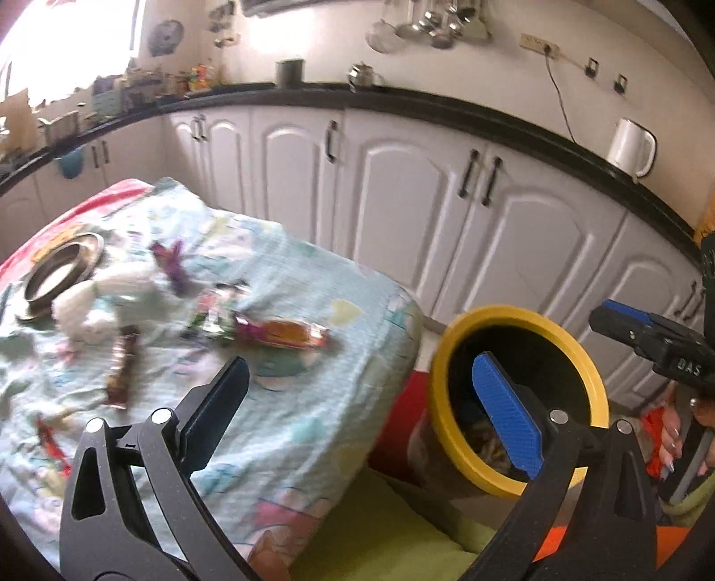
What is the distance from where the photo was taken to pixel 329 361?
0.216 m

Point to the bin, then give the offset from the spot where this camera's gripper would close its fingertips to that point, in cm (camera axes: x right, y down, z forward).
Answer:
(514, 313), offset (23.1, 0.8, 22.5)

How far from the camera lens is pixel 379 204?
768mm

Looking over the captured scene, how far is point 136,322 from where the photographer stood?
0.205 metres

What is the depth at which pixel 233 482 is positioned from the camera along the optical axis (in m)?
0.126

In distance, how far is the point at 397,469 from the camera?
40.1 cm

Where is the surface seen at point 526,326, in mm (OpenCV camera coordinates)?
(251, 63, 352)

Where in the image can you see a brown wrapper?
[121,371]

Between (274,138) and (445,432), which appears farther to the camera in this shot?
(274,138)

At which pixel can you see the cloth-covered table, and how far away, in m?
(313, 402), 0.185 m

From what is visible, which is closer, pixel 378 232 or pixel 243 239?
pixel 243 239

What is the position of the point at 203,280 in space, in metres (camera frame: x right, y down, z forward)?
(-0.169, -0.005, 0.268)

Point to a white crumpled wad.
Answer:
(107, 290)

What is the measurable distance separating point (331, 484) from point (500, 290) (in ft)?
2.337

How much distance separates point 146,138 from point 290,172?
104.5 cm

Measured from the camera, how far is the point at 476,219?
644 mm

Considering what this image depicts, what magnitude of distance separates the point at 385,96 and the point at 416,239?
40.5 cm

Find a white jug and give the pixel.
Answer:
[632,148]

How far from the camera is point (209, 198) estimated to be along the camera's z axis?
1197 mm

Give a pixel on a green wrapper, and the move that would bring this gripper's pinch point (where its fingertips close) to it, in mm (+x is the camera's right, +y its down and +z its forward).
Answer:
[215,313], offset (-117, -11, 75)

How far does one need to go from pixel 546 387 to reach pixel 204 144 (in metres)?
1.448

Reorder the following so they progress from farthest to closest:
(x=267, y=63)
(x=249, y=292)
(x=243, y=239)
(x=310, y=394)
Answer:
(x=267, y=63) → (x=243, y=239) → (x=249, y=292) → (x=310, y=394)

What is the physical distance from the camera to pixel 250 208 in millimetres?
1077
